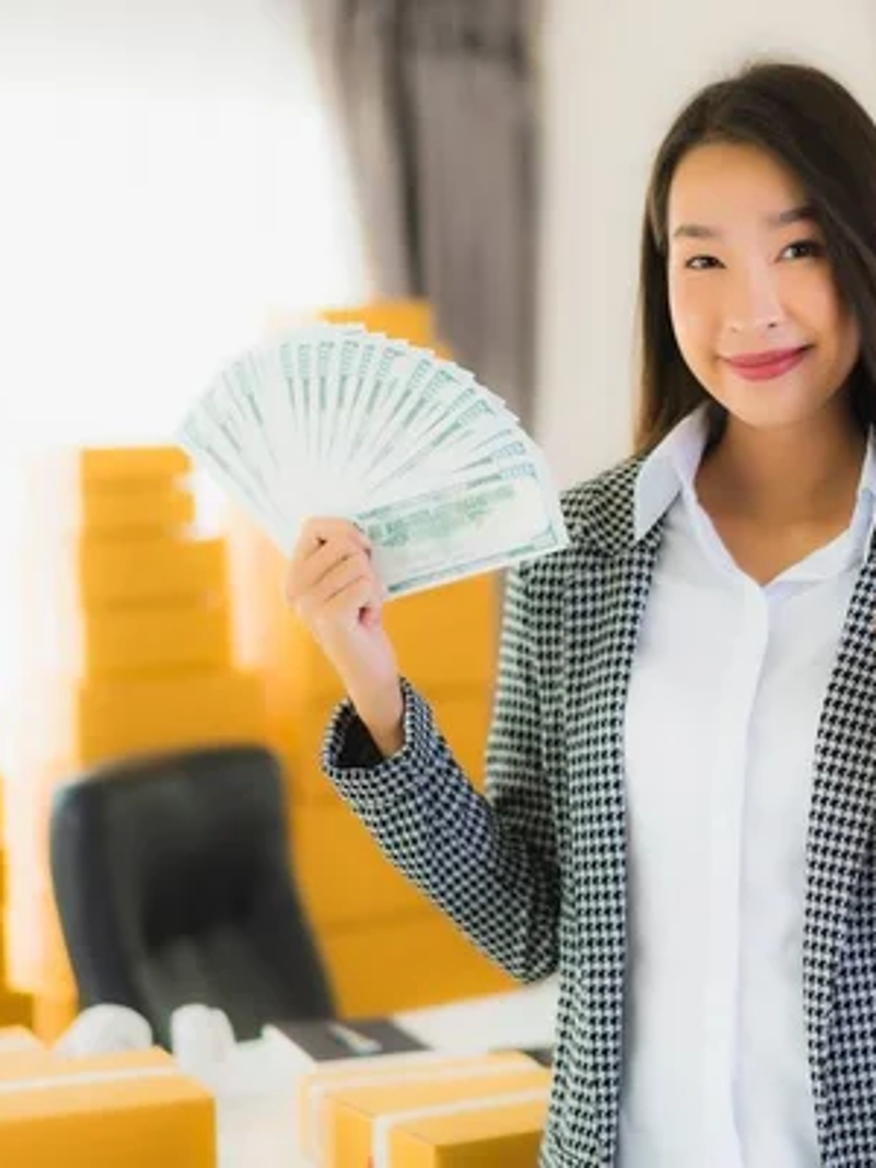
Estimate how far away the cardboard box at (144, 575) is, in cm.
340.8
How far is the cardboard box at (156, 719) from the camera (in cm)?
343.2
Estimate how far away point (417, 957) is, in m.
3.795
